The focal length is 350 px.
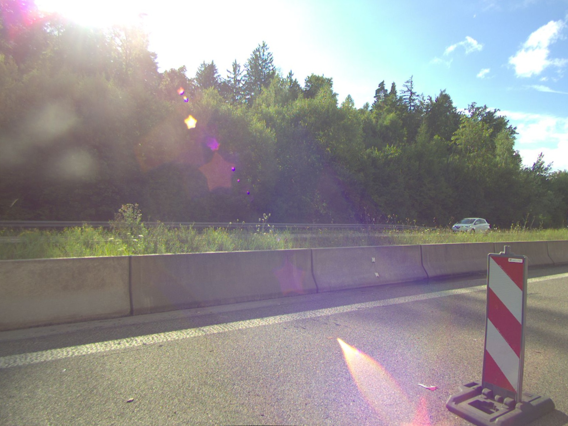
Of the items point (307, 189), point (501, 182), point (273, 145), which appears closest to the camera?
point (273, 145)

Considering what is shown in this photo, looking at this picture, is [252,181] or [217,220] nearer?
[217,220]

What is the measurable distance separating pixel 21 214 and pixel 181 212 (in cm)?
1435

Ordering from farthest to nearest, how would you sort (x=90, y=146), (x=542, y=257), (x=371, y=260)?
(x=90, y=146) → (x=542, y=257) → (x=371, y=260)

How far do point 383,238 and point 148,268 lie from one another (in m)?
6.49

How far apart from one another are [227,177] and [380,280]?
71.5 feet

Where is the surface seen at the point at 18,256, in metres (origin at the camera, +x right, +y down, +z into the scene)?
(-3.80, 0.59, 4.79)

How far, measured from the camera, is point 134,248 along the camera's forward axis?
19.2ft

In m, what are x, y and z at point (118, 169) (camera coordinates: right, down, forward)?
(-11.68, -2.94, 24.09)

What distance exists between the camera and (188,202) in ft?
91.6

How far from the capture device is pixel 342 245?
25.1ft

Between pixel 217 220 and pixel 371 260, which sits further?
pixel 217 220

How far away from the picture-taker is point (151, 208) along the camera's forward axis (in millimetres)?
26283

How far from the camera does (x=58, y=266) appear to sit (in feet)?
15.3

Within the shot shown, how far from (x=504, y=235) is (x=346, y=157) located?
21.5 m

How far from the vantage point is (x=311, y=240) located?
855cm

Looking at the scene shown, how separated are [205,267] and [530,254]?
11.7 metres

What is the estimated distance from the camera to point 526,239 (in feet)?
40.6

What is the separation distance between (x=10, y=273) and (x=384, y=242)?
7710mm

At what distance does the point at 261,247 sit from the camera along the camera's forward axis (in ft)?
22.5

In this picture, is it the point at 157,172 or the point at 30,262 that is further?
the point at 157,172

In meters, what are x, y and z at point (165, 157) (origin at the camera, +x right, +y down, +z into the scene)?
(-9.18, -4.16, 26.55)

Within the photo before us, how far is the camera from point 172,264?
5558mm
